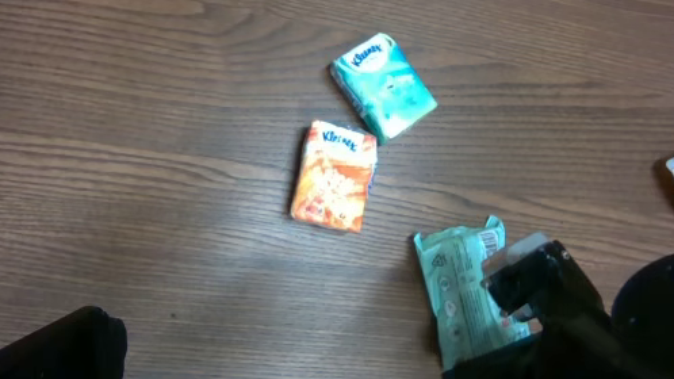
1. Between the spot at (636, 176) and the spot at (194, 321), which is nearer the lens? Answer in a sentence.
The spot at (194, 321) is closer.
2. Of the spot at (256, 263) and the spot at (529, 286), which one is farther from the camera? Answer in a sentence.
It's the spot at (256, 263).
3. Please tell me the depth of the spot at (165, 67) as seen from the camera. Tell me briefly.
About 32.6 cm.
4. Depth of the spot at (98, 206) from the viewer? Tell me briefly.
Close to 30.5 cm.
5. Determine the distance from the spot at (194, 321) to the spot at (165, 67). Tell me briefly.
Roughly 18.9 cm.
